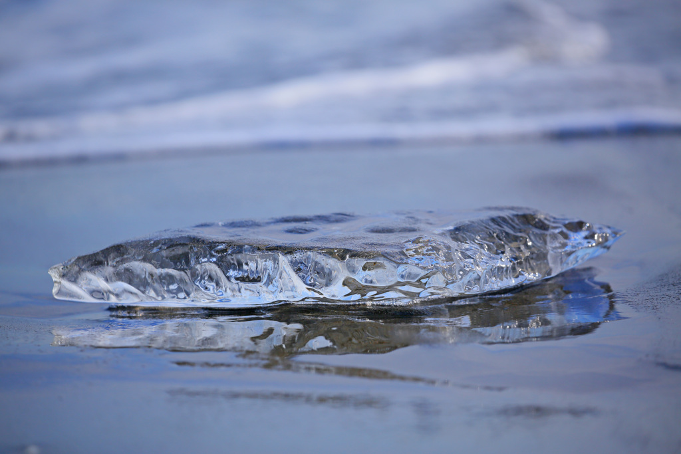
The camera is separated from the clear ice block located at (335, 260) by 62.4 cm.
The overall length of the clear ice block located at (335, 260) works out to 47.0 cm.
